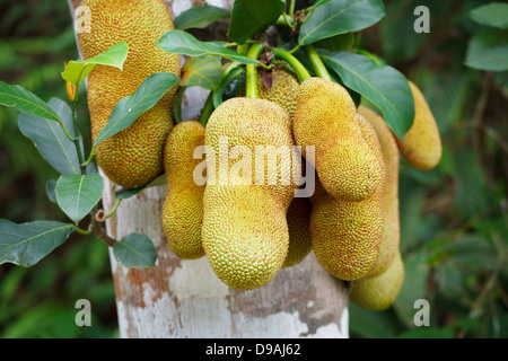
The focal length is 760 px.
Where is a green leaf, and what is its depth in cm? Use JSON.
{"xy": [199, 47], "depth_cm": 110.4}
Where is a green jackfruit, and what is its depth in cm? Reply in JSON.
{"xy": [245, 200], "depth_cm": 100.6}
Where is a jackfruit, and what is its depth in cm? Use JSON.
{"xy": [297, 204], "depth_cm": 114.7}
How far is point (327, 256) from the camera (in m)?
1.096
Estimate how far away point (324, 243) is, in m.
1.094
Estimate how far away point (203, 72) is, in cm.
117.3
